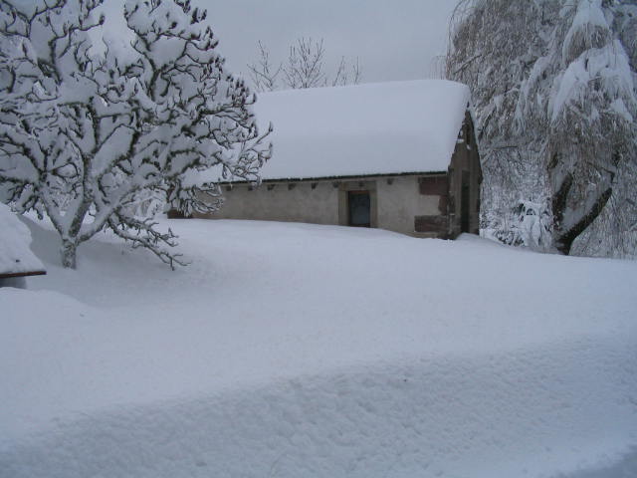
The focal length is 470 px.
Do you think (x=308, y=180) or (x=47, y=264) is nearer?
(x=47, y=264)

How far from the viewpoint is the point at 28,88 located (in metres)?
5.61

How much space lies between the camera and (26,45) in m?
5.45

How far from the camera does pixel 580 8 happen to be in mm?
10016

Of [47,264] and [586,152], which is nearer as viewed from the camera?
[47,264]

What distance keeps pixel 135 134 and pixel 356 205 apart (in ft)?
25.5

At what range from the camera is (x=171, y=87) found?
612 cm

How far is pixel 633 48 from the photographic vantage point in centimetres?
1043

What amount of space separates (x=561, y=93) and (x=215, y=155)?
7.47 meters

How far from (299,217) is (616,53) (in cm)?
760

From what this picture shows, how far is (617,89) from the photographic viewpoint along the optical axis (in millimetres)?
9414

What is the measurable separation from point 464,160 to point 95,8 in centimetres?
1010

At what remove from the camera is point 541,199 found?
18672mm

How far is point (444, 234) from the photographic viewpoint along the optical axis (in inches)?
431

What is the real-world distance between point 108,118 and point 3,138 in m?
1.22

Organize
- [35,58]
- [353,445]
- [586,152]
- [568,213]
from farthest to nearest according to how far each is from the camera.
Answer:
[568,213]
[586,152]
[35,58]
[353,445]

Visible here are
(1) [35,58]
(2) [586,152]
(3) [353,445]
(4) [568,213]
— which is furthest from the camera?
(4) [568,213]

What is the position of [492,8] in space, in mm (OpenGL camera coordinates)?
(4543, 6027, -12367)

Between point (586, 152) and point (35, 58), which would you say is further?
point (586, 152)

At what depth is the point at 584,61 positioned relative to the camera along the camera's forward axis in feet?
32.2

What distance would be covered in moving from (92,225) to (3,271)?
1822 mm

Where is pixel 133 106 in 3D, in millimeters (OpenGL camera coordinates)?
(-2264, 1629, -5797)

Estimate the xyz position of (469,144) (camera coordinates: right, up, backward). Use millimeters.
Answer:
(4353, 2715, -13648)
